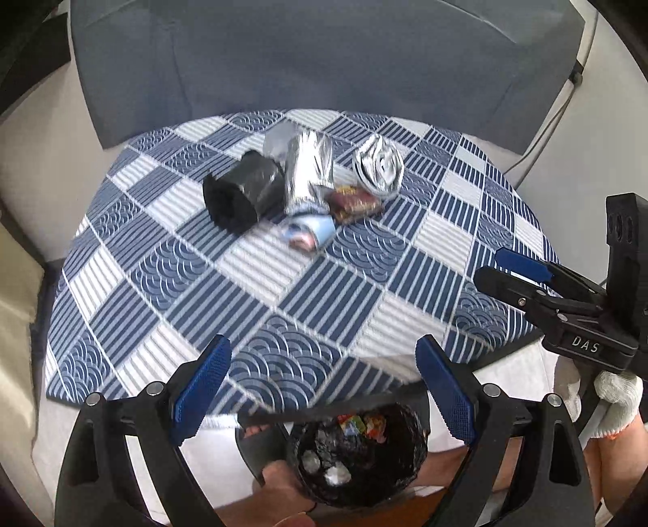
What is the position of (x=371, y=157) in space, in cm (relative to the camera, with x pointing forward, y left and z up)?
(25.3, -5.1, 12.5)

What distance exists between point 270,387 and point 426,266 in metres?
0.201

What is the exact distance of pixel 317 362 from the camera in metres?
0.189

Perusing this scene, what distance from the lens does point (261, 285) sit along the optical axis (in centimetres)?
22.6

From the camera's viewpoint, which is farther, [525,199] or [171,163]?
[525,199]

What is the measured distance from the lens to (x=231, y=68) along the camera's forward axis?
30.5cm

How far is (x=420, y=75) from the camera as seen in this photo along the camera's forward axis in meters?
0.361

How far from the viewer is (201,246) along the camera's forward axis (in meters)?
0.238

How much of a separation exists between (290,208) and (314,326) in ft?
0.362

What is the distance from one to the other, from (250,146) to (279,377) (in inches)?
12.95

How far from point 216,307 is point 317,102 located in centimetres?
41.5

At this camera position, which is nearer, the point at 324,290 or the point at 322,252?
the point at 324,290

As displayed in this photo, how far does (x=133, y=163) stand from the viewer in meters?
0.305

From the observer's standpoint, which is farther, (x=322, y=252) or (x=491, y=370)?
(x=491, y=370)

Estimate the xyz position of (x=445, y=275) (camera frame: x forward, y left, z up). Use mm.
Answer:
(258, -135, -5)

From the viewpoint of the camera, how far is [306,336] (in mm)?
204

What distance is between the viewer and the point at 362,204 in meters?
0.257
